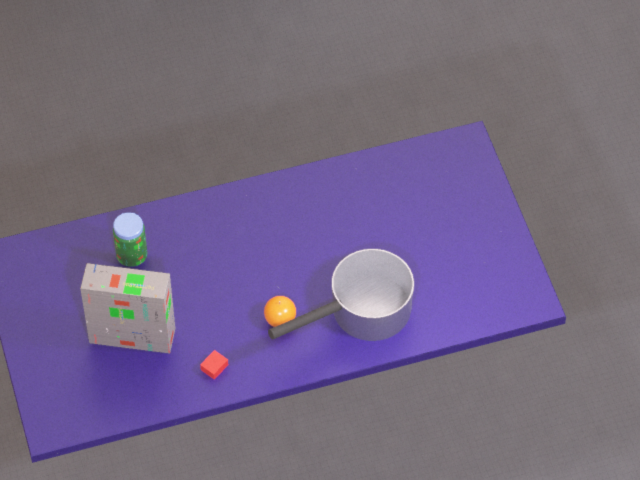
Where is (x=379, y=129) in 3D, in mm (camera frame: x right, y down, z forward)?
(161, -299, 6125)

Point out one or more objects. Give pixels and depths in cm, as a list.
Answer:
- block (214, 364): 465.4 cm
- pot (364, 297): 476.5 cm

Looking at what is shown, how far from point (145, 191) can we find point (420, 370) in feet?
2.973

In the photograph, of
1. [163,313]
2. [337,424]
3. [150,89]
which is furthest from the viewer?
[150,89]

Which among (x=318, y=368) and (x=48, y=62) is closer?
(x=318, y=368)

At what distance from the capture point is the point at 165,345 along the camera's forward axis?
466.9cm

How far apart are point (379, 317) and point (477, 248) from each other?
33.1 centimetres

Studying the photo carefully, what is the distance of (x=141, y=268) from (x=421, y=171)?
65.4 cm

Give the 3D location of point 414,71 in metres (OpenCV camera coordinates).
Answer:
(0.261, -0.465, 6.236)

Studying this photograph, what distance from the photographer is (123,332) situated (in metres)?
4.650

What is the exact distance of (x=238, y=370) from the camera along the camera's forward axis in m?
4.671

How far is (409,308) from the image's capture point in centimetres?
469.7

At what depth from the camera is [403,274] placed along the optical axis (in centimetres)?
473.6

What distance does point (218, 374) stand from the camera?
4.662m

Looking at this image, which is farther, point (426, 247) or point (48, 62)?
point (48, 62)

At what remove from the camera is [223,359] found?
4.661 meters

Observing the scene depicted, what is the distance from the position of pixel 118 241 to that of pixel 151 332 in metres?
0.229

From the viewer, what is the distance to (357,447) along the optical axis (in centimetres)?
557.8
